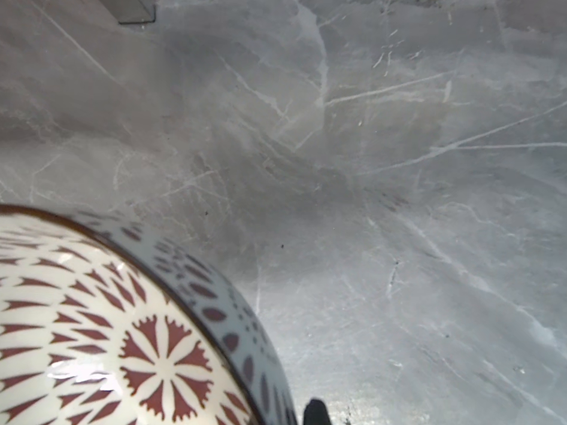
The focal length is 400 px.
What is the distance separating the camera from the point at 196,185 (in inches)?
8.56

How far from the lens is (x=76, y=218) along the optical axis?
3.11 inches

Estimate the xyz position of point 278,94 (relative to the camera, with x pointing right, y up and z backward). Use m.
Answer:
(-0.003, 0.060, -0.215)

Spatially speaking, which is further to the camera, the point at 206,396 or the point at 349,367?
the point at 349,367

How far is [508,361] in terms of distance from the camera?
0.211 m

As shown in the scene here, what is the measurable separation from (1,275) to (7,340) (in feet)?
0.074

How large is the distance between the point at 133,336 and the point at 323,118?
0.136 metres

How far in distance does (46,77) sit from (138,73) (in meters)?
0.051

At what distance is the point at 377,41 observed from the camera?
0.213 metres

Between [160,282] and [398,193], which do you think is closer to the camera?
[160,282]

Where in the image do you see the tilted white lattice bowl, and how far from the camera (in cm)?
[53,379], 13.4 cm

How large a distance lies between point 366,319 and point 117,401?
12.5 centimetres

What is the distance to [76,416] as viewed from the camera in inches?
5.34

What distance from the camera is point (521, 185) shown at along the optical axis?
0.210m

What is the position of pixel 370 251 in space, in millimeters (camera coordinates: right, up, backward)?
(46, -19, -214)

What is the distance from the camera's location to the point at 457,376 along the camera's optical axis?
21.2 cm

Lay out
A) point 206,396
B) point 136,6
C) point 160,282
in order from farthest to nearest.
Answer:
point 136,6 > point 206,396 > point 160,282

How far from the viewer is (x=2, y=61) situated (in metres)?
0.222
